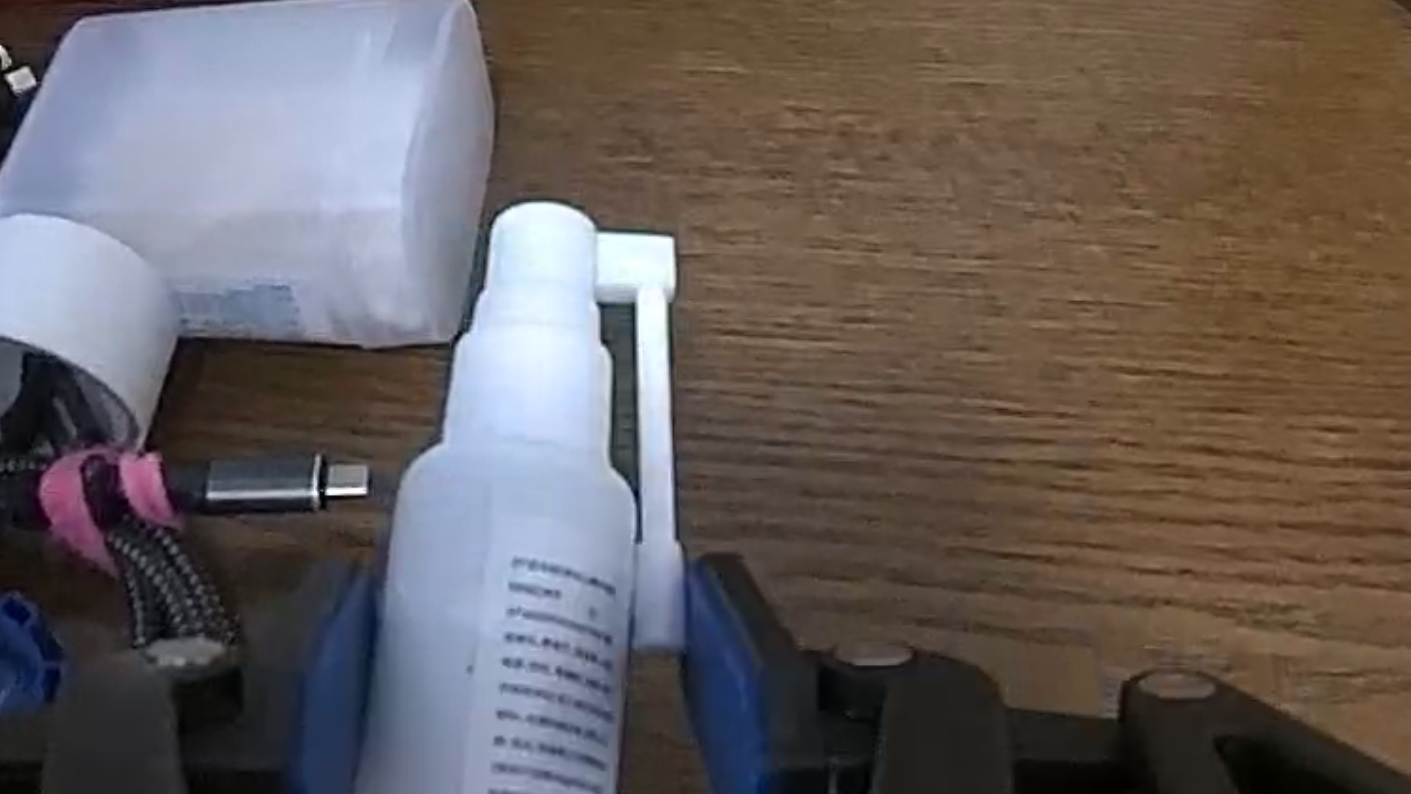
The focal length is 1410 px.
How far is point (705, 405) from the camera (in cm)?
24.5
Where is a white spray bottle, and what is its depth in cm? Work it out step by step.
Pixel: (507, 598)
Edges: (381, 582), (633, 604)
Size in the image = √((633 − 381)² + (604 − 582)²) = 253 px
Real size ≈ 2.5 cm
Depth = focal length × real size ÷ size in the image = 1410 × 2.5 ÷ 253 = 13.9 cm
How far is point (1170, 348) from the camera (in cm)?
23.9
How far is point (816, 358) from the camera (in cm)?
24.9
